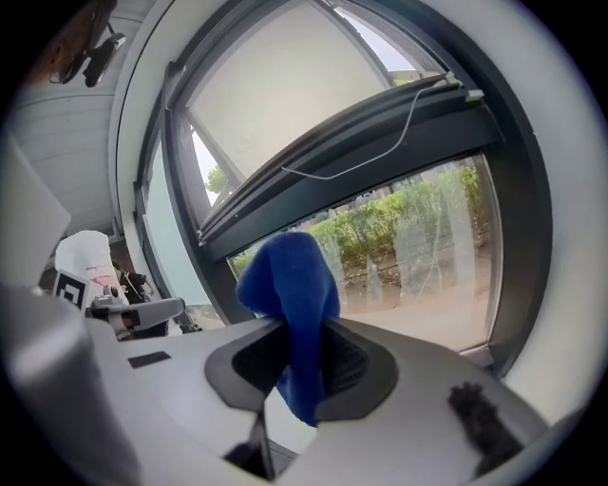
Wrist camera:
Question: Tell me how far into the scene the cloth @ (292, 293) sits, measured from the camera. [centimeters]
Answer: The distance from the camera to the cloth @ (292, 293) is 9.3 centimeters.

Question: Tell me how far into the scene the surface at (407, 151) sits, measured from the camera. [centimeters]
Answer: The distance from the camera to the surface at (407, 151) is 16.9 centimeters.

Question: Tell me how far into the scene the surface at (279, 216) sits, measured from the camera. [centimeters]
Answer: The distance from the camera to the surface at (279, 216) is 30.0 centimeters.

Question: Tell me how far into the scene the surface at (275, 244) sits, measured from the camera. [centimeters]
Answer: The distance from the camera to the surface at (275, 244) is 10.5 centimeters.

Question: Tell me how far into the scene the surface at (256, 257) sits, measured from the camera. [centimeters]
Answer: The distance from the camera to the surface at (256, 257) is 10.7 centimeters.

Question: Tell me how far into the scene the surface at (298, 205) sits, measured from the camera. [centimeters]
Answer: The distance from the camera to the surface at (298, 205) is 27.4 centimeters.

